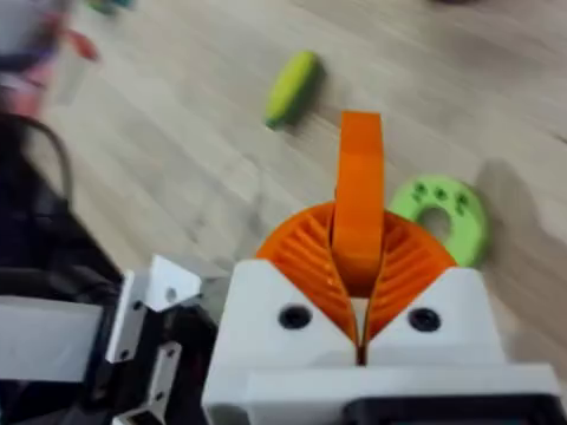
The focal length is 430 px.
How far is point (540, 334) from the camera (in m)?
0.34
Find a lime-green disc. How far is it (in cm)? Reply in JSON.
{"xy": [443, 213], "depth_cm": 39.3}
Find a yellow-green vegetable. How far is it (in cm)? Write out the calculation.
Location: (291, 86)
Edge pixels: (275, 127), (312, 53)
Apparent size = sqrt((312 - 275)**2 + (127 - 53)**2) = 83 px
Actual size ~ 8.8 cm
Distance = focal length * actual size / apparent size = 430 * 8.8 / 83 = 45.6 cm
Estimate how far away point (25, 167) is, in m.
0.83
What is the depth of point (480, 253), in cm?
36.4
